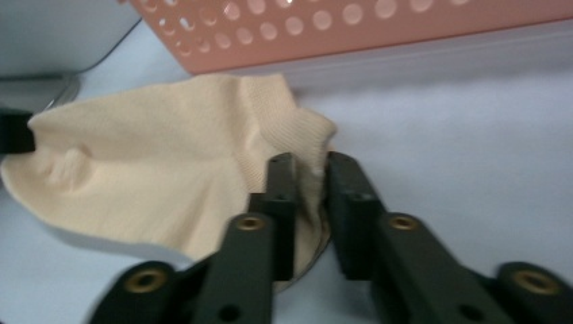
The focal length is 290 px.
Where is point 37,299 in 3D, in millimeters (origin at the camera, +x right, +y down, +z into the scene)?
(-114, 63, 134)

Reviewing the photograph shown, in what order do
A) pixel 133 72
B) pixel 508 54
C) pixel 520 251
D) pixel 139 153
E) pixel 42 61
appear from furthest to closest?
pixel 42 61
pixel 133 72
pixel 139 153
pixel 508 54
pixel 520 251

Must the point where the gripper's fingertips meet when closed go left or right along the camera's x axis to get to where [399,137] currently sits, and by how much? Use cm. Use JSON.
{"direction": "right", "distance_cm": 3.7}

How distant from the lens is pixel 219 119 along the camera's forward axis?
4.98 inches

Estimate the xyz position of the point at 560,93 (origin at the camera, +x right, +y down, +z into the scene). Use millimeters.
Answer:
(98, -24, 105)

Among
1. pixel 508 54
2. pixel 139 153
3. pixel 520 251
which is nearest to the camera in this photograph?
pixel 520 251

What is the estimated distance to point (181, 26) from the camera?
16.6 centimetres

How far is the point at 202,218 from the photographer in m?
0.110

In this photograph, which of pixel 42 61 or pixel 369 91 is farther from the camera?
pixel 42 61

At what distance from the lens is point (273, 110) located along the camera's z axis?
12.5cm

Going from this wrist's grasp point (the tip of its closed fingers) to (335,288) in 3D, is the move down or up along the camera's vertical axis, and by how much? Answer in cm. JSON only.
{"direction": "down", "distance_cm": 3.4}

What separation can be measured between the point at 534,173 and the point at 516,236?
0.076ft

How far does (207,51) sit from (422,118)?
12.9cm

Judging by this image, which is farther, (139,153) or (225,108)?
(139,153)

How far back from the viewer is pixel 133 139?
0.481 feet

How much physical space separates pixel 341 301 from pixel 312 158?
0.150ft

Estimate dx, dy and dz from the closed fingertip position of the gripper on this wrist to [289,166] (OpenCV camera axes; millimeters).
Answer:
(-8, -5, -22)

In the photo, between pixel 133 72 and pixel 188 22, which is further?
pixel 133 72

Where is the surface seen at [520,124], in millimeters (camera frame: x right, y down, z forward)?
(83, -13, 103)

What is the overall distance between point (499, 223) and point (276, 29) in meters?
0.130

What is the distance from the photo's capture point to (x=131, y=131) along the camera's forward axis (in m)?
0.145

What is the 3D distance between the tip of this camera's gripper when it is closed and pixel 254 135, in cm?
3.0

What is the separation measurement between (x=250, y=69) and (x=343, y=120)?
0.078 m

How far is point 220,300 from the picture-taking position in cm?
4.9

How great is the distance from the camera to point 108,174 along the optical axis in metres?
0.157

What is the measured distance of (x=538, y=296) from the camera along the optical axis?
0.052m
